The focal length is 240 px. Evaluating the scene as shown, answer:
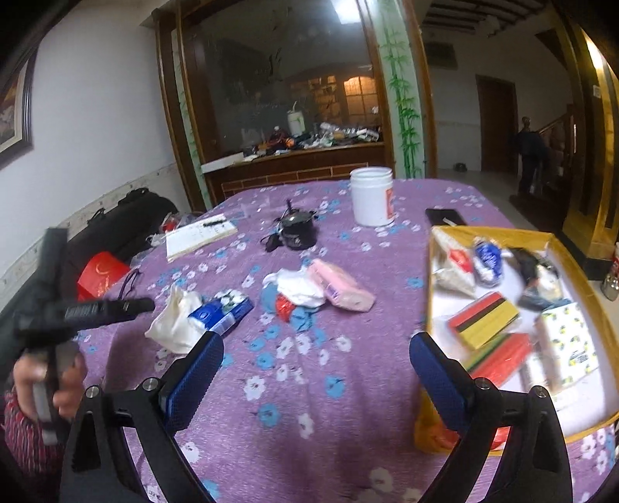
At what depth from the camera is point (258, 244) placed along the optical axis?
1.559 ft

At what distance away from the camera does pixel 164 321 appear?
0.24 meters

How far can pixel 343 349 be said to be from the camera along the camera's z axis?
0.23 metres

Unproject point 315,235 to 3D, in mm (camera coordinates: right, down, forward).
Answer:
(1, -60, 460)

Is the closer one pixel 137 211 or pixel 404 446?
pixel 404 446

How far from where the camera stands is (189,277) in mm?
401

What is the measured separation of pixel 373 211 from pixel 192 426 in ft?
1.45

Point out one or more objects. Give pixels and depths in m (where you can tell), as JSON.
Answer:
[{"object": "yellow box", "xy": [503, 231], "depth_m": 0.287}, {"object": "pink pack", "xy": [344, 290], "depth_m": 0.242}, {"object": "white jar", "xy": [371, 195], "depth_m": 0.427}, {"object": "red bag", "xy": [101, 277]}, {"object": "white pouch", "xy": [178, 321], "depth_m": 0.256}]

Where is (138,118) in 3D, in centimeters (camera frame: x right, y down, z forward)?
(-134.9, -112.9, 116.7)

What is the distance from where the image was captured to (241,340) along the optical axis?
0.26 m

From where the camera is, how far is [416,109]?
1080 millimetres

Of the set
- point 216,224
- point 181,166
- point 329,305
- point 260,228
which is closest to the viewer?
point 329,305

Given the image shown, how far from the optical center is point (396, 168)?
1.32m

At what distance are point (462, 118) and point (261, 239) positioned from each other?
4.79 metres

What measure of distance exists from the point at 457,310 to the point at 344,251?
0.21 meters

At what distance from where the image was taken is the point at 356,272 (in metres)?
0.34

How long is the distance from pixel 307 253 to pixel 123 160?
5.647 feet

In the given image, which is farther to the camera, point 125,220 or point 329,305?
point 125,220
